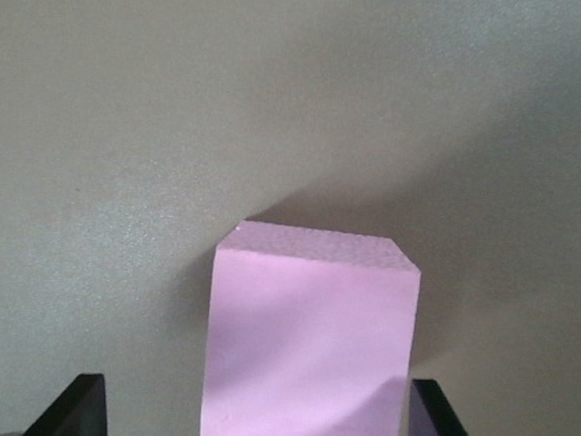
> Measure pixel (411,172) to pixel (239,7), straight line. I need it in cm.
roughly 9.2 centimetres
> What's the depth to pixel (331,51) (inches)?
roughly 7.8 inches
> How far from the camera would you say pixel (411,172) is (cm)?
roughly 20.3 centimetres
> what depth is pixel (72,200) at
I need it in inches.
roughly 8.3 inches
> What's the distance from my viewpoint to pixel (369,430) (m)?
roughly 0.155 metres
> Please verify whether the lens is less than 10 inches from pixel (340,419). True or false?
true
